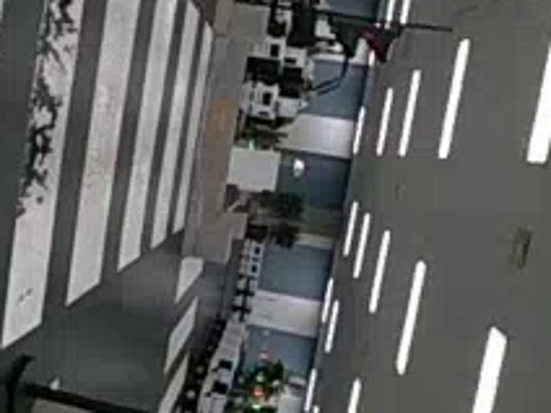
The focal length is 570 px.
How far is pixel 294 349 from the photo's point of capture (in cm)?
1575.5

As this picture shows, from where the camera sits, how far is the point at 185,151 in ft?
19.184

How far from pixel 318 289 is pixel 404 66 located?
7.609 meters

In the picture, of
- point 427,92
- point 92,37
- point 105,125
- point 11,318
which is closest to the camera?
point 11,318

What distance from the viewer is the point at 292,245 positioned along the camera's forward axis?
15671mm

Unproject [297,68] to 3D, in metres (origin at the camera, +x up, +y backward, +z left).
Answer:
(2.381, -9.850, -0.340)

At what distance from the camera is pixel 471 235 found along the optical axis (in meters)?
5.113

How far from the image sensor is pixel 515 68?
4.760 m

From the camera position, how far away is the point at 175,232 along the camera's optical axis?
6.086 metres

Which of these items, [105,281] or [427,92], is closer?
[105,281]

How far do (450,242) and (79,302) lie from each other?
12.066ft

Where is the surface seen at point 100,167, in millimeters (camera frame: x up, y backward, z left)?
(237, -3303, 1068)

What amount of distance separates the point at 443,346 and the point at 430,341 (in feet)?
1.476

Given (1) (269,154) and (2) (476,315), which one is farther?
(1) (269,154)

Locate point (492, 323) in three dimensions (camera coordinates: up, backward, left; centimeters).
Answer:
(-82.2, -431.9, -149.4)

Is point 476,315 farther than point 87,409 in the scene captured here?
Yes

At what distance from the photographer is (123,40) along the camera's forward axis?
10.805 ft

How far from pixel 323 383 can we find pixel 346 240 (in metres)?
3.293

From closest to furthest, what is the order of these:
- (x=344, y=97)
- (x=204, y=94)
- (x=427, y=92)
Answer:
(x=204, y=94), (x=427, y=92), (x=344, y=97)

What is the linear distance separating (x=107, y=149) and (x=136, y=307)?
195.3 centimetres

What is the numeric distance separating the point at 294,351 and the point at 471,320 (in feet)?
37.609

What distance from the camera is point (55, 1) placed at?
91.83 inches

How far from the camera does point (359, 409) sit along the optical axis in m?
8.492
